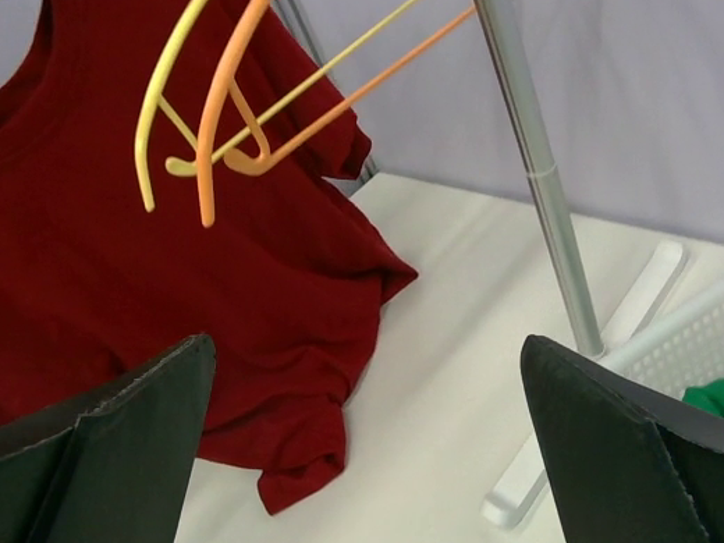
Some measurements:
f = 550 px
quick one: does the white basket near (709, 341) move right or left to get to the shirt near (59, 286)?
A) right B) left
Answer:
B)
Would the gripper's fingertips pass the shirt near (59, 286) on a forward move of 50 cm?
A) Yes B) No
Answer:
A)
